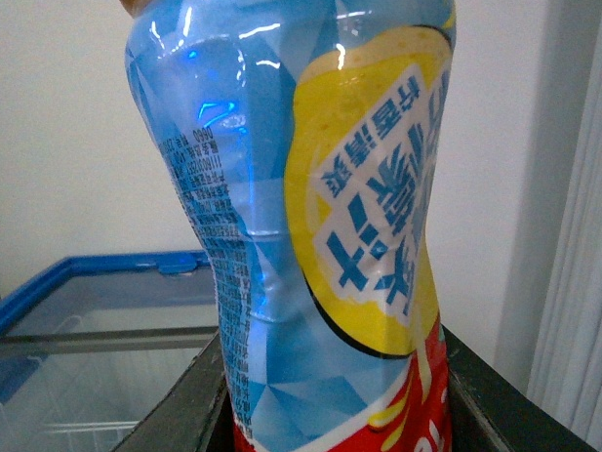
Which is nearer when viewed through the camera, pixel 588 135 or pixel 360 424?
pixel 360 424

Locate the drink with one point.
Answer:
[266, 231]

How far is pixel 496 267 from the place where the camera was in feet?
2.795

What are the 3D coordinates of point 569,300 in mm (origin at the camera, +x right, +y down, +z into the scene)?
(481, 133, 695)

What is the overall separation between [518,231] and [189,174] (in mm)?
892

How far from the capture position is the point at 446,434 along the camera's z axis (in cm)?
7.5

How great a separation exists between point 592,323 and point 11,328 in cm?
98.8

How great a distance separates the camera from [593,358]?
2.110 ft

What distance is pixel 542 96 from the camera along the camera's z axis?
0.727 m

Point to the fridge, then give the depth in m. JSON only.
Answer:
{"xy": [82, 267], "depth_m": 0.863}

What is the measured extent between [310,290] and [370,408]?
0.021m

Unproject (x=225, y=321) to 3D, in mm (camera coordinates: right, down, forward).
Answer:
(-13, 17, 69)

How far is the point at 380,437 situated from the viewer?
0.201 ft

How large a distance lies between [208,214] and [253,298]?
16 mm

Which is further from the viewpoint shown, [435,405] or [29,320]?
[29,320]

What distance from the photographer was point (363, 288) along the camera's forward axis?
6.1 cm

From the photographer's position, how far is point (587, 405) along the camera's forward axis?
67.1 cm

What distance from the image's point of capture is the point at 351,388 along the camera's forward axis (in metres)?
0.061
